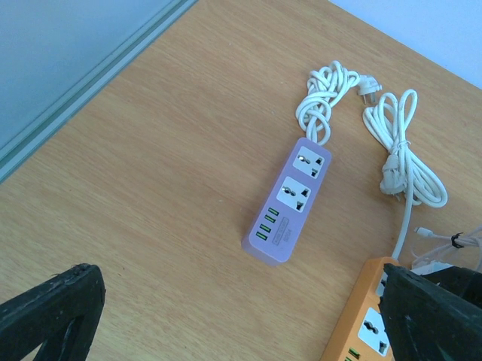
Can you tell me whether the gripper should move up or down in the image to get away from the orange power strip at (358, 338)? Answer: up
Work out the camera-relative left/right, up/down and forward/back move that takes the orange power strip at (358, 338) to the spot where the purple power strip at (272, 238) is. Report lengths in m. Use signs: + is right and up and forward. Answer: (-0.084, 0.095, 0.022)
